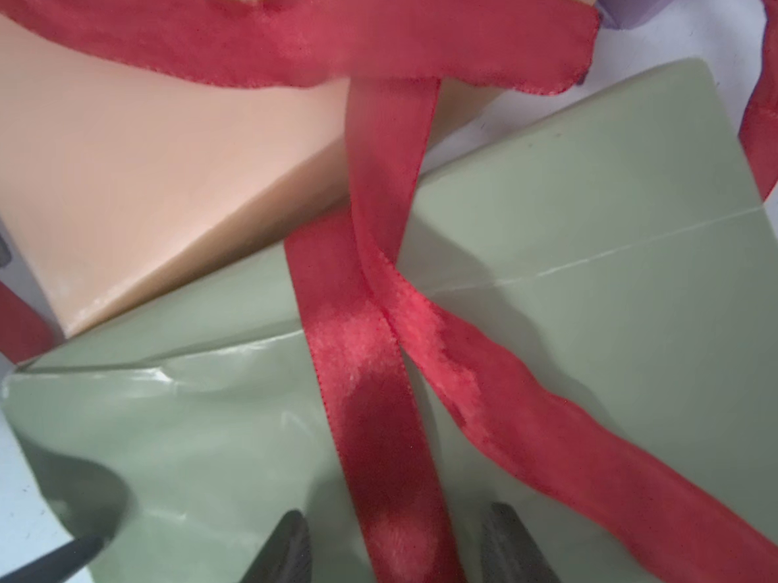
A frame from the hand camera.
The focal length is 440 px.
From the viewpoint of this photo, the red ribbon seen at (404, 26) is 0.099 metres away.
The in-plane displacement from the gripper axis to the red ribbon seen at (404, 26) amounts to 0.004 metres right and 0.091 metres up.
